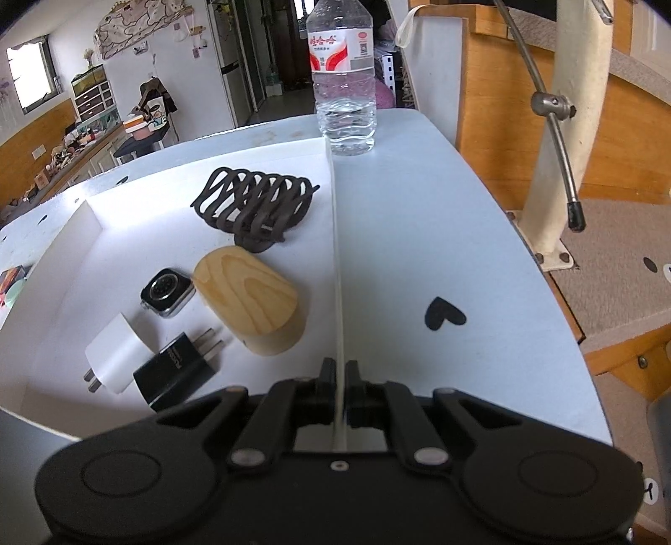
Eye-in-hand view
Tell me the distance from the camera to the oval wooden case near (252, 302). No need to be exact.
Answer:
approximately 177 millimetres
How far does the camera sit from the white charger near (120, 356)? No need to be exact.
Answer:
approximately 158 millimetres
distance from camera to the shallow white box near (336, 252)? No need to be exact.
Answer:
approximately 234 millimetres
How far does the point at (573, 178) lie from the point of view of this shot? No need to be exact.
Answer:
approximately 185 millimetres
